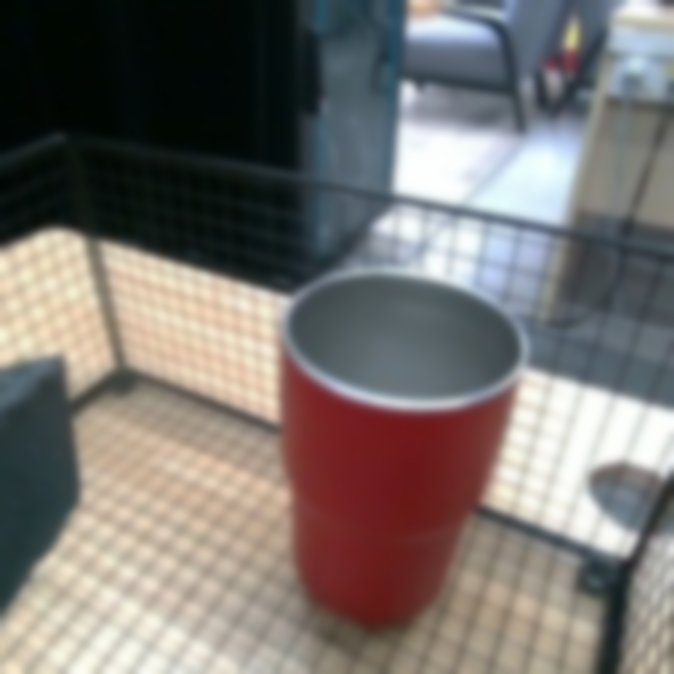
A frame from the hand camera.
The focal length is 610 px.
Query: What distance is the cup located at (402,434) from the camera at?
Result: ~7.2 inches.
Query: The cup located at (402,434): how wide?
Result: ~3.0 inches.
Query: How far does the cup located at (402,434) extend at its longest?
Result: ~5.7 inches.
